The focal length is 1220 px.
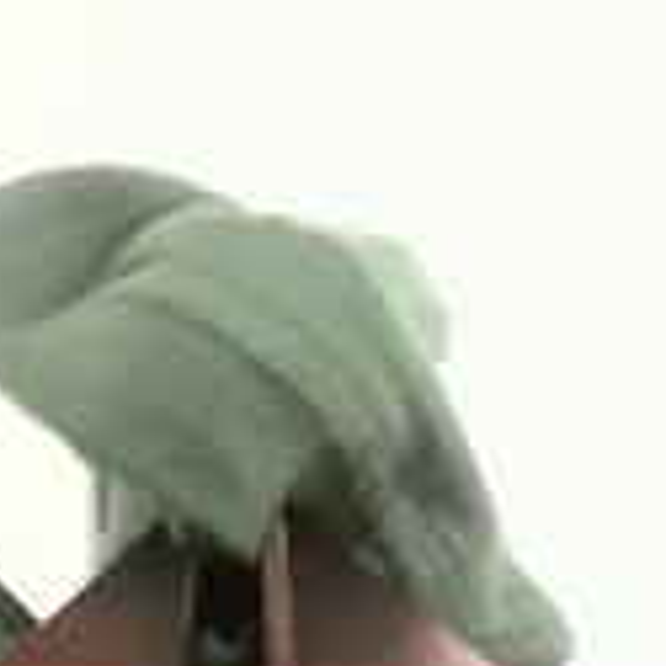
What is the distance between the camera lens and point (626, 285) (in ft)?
1.64

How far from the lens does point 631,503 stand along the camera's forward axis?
0.48 meters

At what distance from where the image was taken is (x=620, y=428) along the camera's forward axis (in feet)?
1.59

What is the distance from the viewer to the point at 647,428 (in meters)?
0.48

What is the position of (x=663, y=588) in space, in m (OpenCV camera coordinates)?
(0.122, 0.095, 0.469)

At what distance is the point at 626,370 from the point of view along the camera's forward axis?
1.608 ft

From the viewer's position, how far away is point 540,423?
0.48 m

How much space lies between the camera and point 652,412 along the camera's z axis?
1.597ft

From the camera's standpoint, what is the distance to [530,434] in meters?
0.48

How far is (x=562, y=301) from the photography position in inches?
19.54
